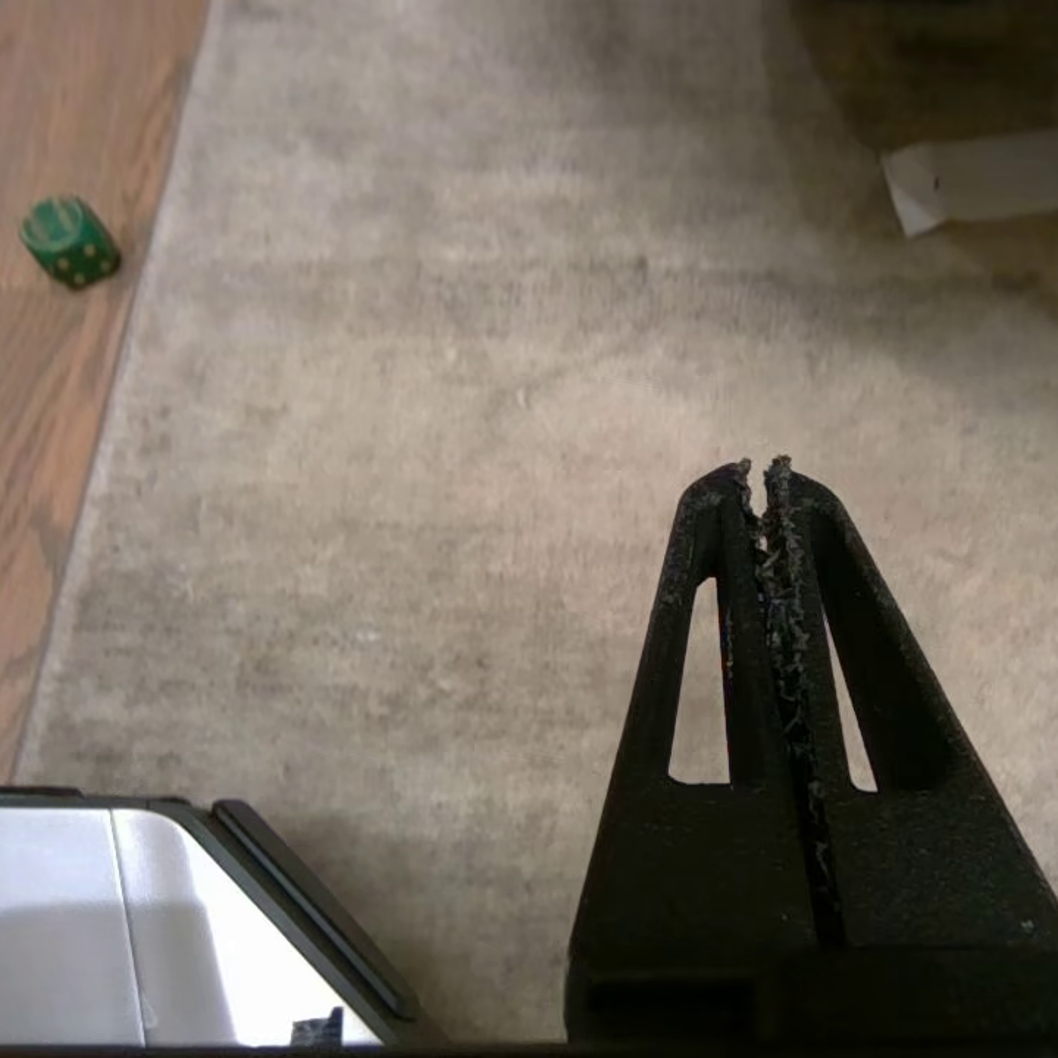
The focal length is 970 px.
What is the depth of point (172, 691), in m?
0.653
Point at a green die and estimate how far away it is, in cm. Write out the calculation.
Location: (68, 241)
Edges: (40, 266), (100, 219)
Apparent size = √((100 - 40)² + (266 - 219)²) = 76 px
Real size ≈ 5.7 cm
Distance from the camera = focal length × real size / apparent size = 970 × 5.7 / 76 = 72.8 cm
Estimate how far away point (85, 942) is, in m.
0.377
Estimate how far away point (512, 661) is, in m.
0.663
